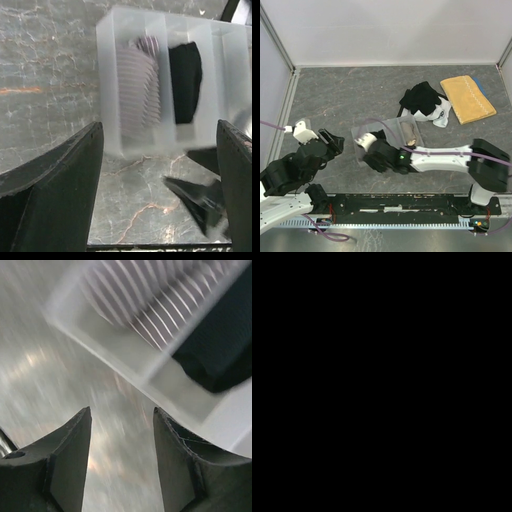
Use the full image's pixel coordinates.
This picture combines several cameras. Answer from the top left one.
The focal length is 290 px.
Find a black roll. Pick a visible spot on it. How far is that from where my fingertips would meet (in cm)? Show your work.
Where the fingertips would meet: pixel (158, 128), depth ≈ 14.9 cm
Black roll: pixel (186, 81), depth ≈ 37.2 cm
Forward = object depth − fingertip depth = 37.2 − 14.9 = 22.3 cm
Right of the fingertips ≈ 3.2 cm
Down from the fingertips ≈ -3.2 cm
Total distance = √(forward² + right² + down²) = √(22.3² + 3.2² + (-3.2)²) = 22.8 cm
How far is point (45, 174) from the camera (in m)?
0.082
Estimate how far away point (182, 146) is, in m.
0.408
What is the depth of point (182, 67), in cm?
37.4
